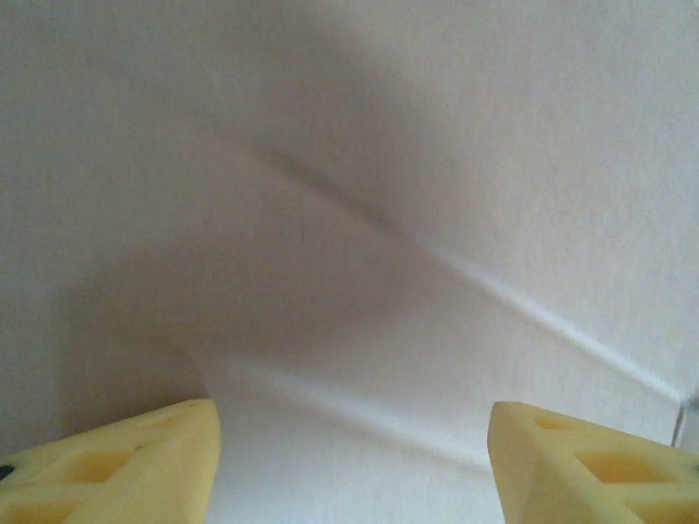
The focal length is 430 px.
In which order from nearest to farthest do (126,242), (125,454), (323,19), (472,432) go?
1. (125,454)
2. (126,242)
3. (323,19)
4. (472,432)

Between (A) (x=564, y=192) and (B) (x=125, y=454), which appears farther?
(A) (x=564, y=192)

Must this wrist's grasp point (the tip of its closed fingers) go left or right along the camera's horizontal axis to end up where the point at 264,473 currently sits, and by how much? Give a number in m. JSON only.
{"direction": "left", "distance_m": 0.022}

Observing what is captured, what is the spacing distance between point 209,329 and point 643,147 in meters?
0.18

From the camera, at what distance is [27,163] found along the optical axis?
0.275ft

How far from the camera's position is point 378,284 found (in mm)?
120

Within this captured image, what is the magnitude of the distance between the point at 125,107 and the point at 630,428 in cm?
20.7

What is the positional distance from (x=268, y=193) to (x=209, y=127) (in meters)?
0.02

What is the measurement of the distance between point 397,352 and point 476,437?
1.66 inches

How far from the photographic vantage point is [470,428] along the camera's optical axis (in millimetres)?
135

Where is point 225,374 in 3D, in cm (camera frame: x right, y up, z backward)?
(-2.9, -2.6, -10.1)

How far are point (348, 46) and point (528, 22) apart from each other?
0.238 feet

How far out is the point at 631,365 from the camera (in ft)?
0.57

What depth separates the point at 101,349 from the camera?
89 millimetres

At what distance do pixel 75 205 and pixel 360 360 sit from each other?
76 mm

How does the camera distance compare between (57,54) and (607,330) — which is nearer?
(57,54)

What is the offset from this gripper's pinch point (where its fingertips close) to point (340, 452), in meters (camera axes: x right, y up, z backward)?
(-0.003, -0.016, -0.021)

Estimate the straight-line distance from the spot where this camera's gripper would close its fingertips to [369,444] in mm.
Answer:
29

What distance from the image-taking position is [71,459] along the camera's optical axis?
0.07 m

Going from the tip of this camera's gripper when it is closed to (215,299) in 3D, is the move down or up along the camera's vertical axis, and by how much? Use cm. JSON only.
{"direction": "up", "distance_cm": 2.6}

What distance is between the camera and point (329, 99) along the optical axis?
0.370 feet

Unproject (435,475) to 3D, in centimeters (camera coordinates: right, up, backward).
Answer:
(2.6, -6.3, -12.8)

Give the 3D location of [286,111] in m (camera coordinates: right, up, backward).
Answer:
(-0.015, 0.038, -0.108)

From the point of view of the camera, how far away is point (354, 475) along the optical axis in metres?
0.12

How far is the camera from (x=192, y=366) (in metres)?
0.10

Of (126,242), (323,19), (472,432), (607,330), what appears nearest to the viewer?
(126,242)

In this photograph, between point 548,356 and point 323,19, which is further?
point 548,356
